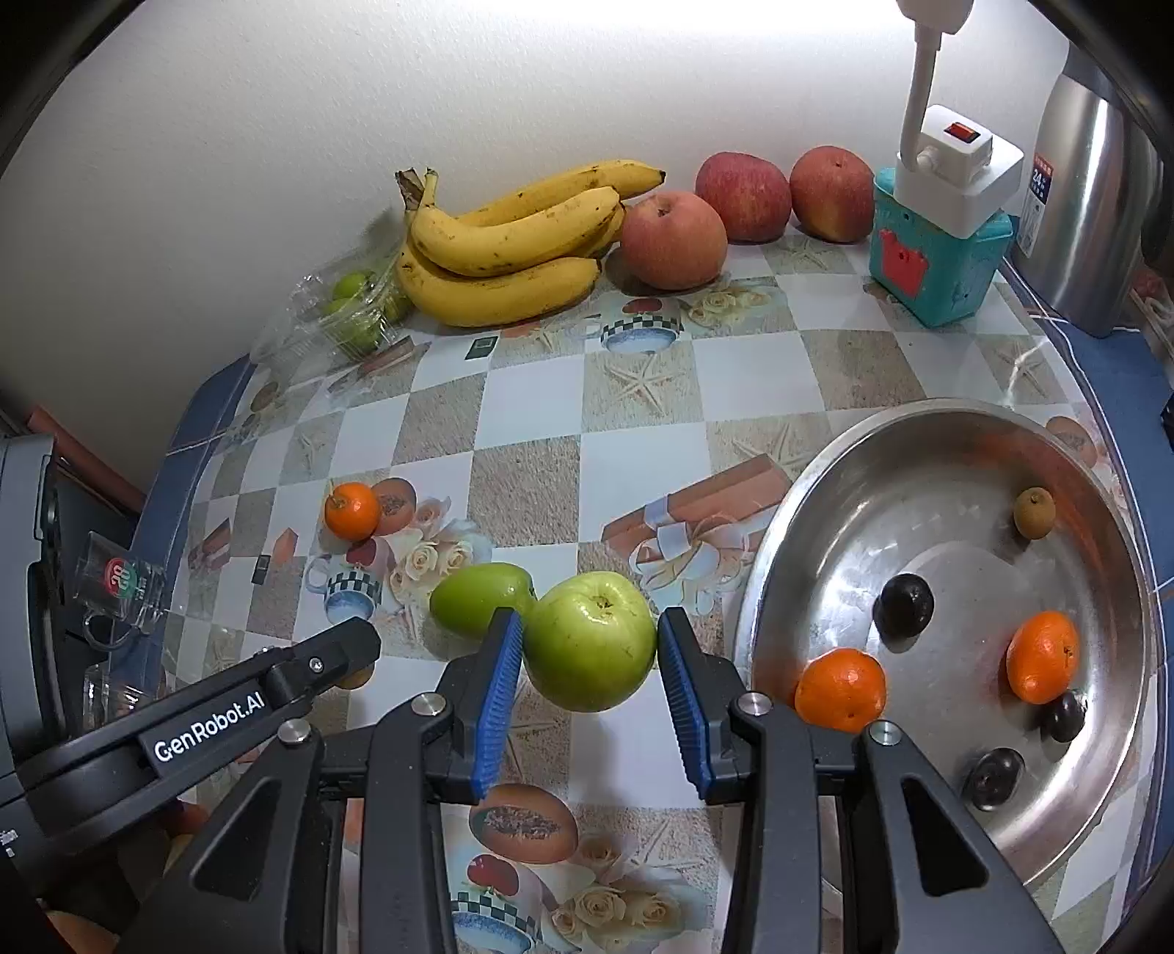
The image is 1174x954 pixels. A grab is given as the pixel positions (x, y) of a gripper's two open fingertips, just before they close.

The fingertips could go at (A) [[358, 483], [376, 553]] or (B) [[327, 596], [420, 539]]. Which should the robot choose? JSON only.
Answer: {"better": "A", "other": "misses"}

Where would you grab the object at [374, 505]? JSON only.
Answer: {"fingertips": [[340, 557], [386, 479]]}

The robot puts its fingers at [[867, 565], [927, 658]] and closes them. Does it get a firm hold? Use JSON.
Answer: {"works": true}

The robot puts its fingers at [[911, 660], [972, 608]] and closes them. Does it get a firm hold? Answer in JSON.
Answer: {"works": false, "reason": "slips"}

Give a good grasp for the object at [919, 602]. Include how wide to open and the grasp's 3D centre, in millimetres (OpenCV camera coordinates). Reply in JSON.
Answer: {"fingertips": [[866, 636], [932, 583]], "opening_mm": 42, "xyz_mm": [136, 45, 156]}

